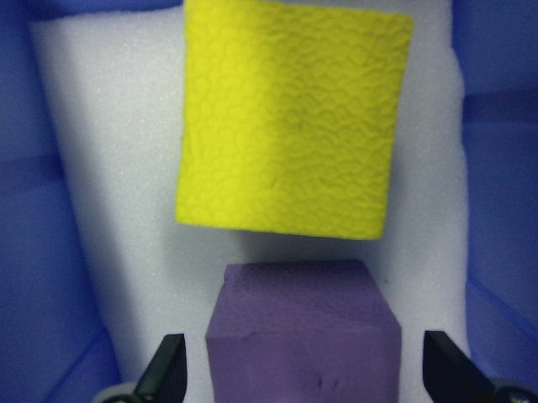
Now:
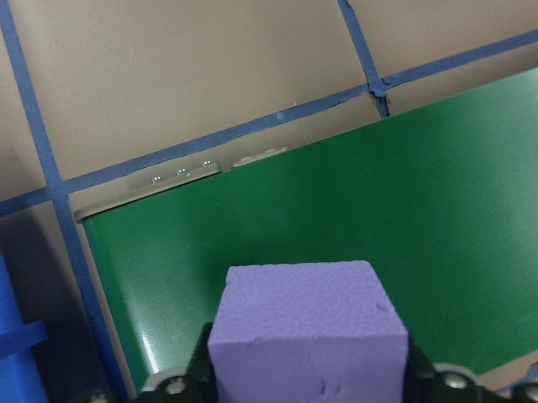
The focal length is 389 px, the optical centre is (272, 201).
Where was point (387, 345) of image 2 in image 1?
moved
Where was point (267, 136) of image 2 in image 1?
out of view
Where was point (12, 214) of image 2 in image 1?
out of view
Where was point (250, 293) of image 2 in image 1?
moved
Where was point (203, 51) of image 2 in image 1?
out of view
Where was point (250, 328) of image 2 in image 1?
moved
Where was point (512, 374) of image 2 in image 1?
out of view
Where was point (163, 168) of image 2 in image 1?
out of view
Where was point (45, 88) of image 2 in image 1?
out of view
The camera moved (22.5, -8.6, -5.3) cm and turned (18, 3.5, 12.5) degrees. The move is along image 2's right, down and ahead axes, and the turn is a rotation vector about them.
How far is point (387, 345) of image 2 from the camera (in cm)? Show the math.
Match in image 1: it moved, so can't triangulate
Estimated depth ≈ 12.1 cm
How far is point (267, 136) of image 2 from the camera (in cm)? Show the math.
Match in image 1: out of view, so can't triangulate
Estimated depth ≈ 28.5 cm
